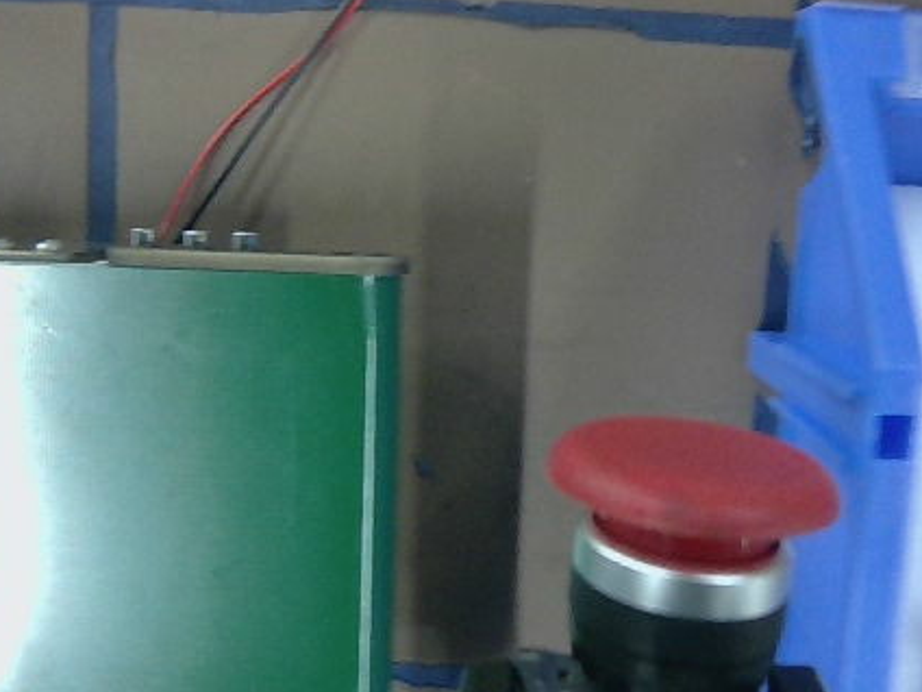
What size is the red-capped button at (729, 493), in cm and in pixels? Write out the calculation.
Actual size: about 3.6 cm
Opposite edges: (564, 493), (836, 493)
Size in pixels = 836 - 564 = 272 px
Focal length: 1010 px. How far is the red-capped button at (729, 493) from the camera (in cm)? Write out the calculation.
Depth = focal length * actual size / size in pixels = 1010 * 3.6 / 272 = 13.4 cm
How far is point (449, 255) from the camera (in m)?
0.354
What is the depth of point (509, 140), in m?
0.348
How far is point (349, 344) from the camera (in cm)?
29.0
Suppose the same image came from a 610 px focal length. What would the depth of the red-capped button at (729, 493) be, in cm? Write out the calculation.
Depth = focal length * actual size / size in pixels = 610 * 3.6 / 272 = 8.1 cm
